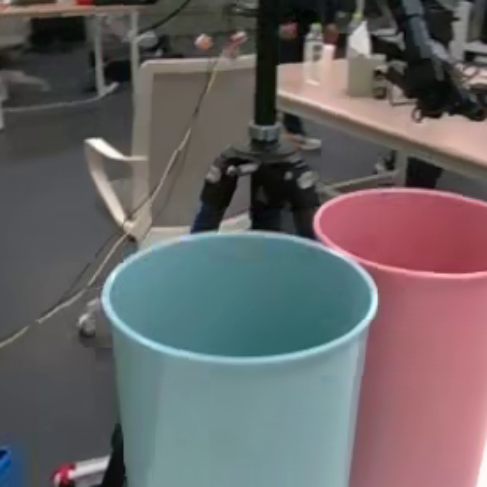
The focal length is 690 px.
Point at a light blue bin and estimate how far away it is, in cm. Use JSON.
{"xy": [239, 394], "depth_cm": 35.7}
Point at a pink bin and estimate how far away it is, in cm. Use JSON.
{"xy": [450, 288], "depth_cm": 44.7}
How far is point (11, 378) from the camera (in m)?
2.10
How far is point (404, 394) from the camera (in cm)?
49.0
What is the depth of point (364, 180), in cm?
348.3
